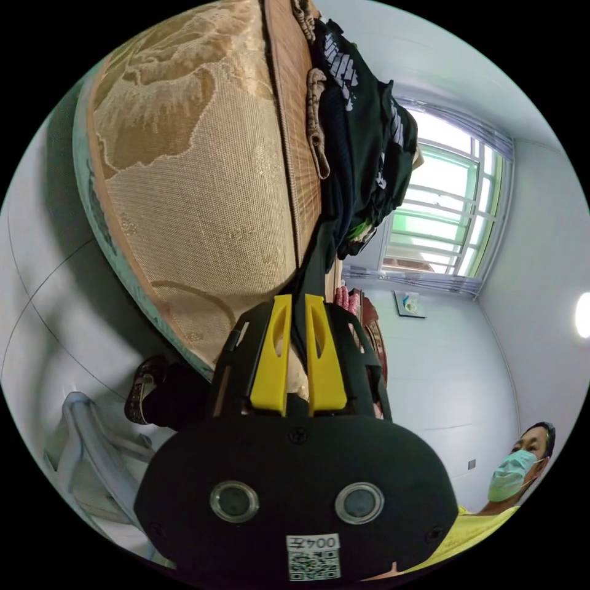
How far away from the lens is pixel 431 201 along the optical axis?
217.8cm

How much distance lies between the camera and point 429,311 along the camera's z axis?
2829 mm

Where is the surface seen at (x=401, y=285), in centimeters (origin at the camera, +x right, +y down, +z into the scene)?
(220.5, -32.2, 330.7)

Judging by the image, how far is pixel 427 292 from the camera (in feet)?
10.53

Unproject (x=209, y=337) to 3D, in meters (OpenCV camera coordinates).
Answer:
(-0.150, 0.062, 0.273)

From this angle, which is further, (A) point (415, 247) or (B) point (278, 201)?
(A) point (415, 247)

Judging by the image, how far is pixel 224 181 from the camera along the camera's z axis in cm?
14.2

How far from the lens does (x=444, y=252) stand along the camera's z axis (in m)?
2.75

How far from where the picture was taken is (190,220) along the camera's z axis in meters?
0.15

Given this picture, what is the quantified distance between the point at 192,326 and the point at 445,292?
4505 mm

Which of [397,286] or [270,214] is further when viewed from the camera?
[397,286]

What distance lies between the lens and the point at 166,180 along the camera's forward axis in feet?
0.39

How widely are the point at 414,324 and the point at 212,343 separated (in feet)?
10.89

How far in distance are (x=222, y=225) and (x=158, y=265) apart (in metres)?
0.10

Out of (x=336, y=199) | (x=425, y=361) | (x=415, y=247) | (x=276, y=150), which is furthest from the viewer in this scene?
(x=415, y=247)

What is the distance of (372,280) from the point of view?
337.8cm

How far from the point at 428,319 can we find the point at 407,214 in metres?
1.98

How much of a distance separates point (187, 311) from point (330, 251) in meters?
0.48

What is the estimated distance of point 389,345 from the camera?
8.145 ft

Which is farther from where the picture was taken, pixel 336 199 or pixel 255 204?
pixel 336 199

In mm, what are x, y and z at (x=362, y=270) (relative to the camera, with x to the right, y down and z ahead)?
(1318, -611, 3312)

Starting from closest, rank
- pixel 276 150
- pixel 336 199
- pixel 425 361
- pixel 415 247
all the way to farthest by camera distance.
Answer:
pixel 276 150, pixel 336 199, pixel 425 361, pixel 415 247

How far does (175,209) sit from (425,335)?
11.108 ft
